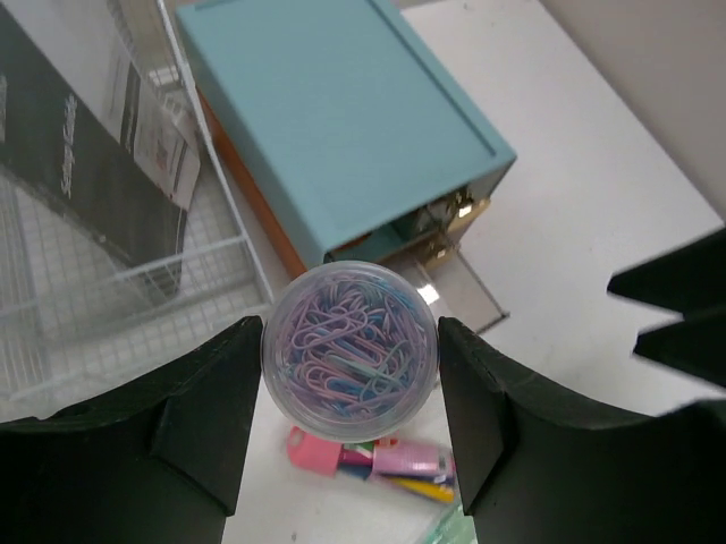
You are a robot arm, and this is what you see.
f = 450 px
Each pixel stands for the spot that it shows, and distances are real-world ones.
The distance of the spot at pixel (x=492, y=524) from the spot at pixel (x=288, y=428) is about 31 cm.
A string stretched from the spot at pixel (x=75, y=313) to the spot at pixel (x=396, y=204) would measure 30 cm.
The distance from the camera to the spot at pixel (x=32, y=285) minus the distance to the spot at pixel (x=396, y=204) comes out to 9 cm.
